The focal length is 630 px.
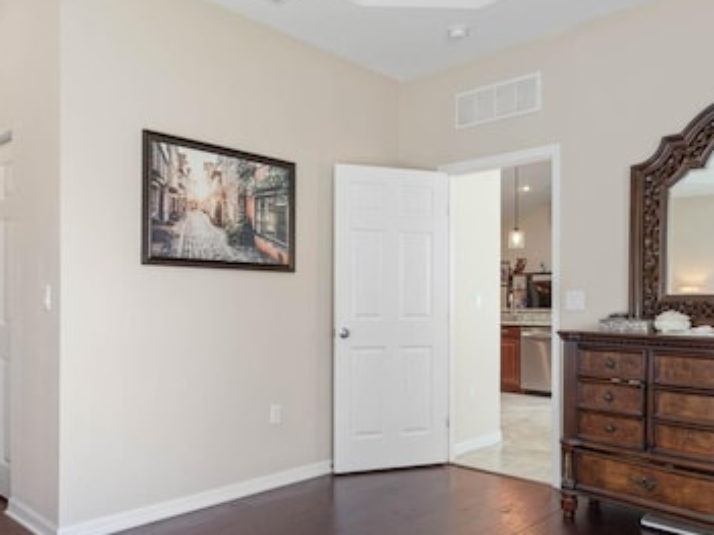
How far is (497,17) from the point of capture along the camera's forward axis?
389 centimetres

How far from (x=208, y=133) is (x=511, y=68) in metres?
2.05

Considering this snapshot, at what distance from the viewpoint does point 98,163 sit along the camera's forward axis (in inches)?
123

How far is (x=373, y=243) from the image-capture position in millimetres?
4419

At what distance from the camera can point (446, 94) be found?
4698 mm

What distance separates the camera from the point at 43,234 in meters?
3.11

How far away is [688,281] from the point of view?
3486 mm

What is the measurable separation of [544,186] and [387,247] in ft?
16.2

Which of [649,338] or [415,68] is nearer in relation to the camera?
[649,338]

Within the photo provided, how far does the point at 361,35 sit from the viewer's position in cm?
419

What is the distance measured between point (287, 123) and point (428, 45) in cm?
108

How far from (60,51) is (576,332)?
2.95 metres

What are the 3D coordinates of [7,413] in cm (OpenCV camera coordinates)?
(-203, 85, 352)

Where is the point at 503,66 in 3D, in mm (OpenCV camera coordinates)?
(966, -1321, 4366)

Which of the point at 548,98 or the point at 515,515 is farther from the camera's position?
the point at 548,98

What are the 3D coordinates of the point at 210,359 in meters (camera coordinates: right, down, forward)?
(-0.85, 0.53, 3.57)

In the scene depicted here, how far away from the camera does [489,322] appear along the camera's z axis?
17.0 feet

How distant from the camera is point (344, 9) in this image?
150 inches

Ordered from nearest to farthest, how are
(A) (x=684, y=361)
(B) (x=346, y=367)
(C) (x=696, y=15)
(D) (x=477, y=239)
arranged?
(A) (x=684, y=361), (C) (x=696, y=15), (B) (x=346, y=367), (D) (x=477, y=239)

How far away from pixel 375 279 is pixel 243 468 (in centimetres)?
156

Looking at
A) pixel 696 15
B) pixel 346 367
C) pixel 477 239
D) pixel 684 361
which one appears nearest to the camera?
pixel 684 361

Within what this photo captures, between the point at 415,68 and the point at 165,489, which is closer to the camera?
the point at 165,489

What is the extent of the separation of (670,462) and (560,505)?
2.47 feet
